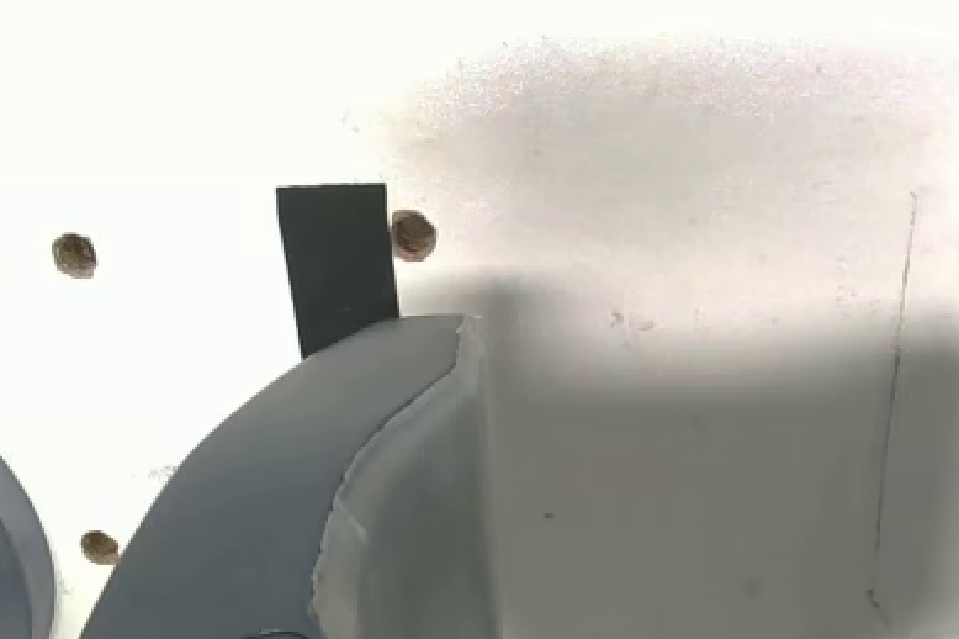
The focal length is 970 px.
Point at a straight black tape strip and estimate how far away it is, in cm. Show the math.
Location: (334, 265)
Edges: (288, 272), (393, 260)
Span in pixels = sqrt((393 - 288)^2 + (272 - 260)^2) = 106 px
True span ≈ 2.0 cm
Distance = focal length * true span / span in pixels = 970 * 2.0 / 106 = 18.3 cm
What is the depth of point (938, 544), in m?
0.193
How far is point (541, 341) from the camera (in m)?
0.181
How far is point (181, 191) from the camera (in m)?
0.174
